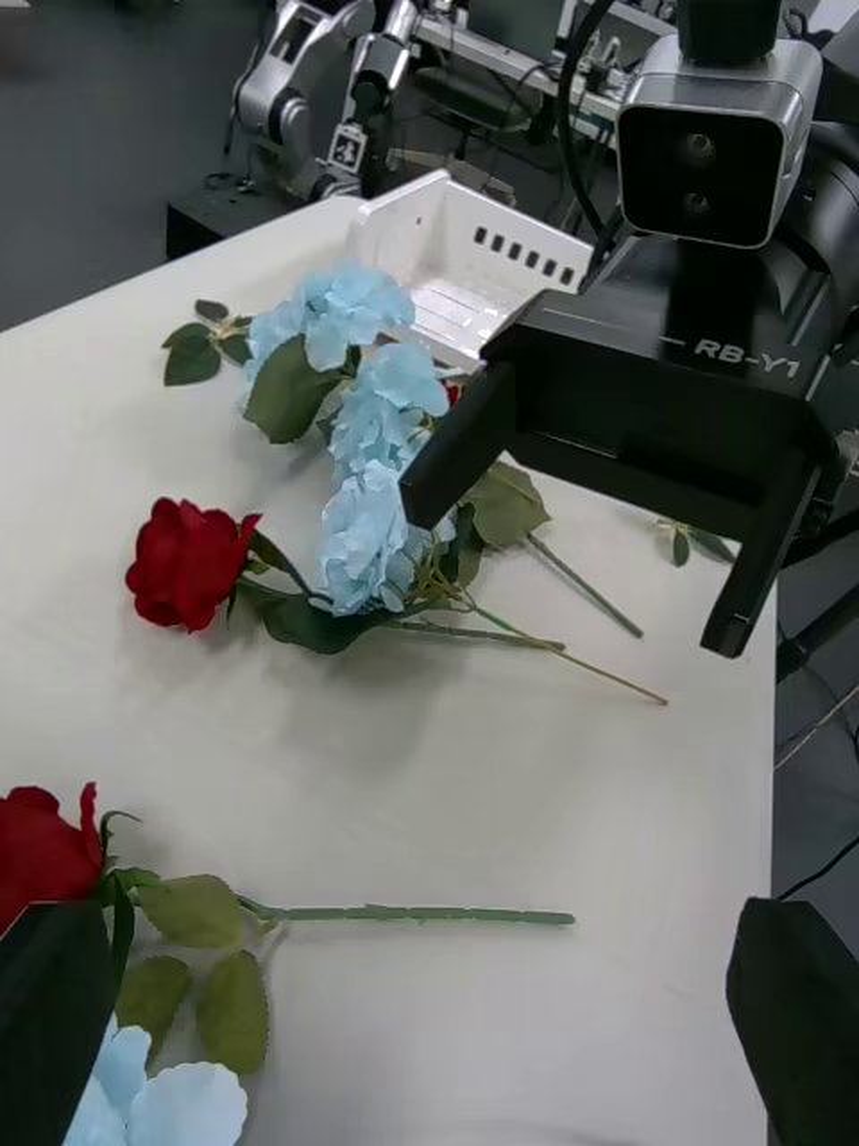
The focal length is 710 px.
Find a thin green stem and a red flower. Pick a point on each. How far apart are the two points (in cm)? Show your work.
Thin green stem: at (541, 547), depth: about 61.8 cm
Red flower: at (183, 563), depth: about 41.5 cm
Difference across the image: about 24.5 cm
Depth difference = 61.8 - 41.5 = 20.3 cm
Straight-line distance = sqrt(difference across the image^2 + depth difference^2) = sqrt(24.5^2 + 20.3^2) = 31.8 cm
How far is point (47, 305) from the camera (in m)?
2.026
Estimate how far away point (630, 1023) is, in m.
0.368
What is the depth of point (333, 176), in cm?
215.3
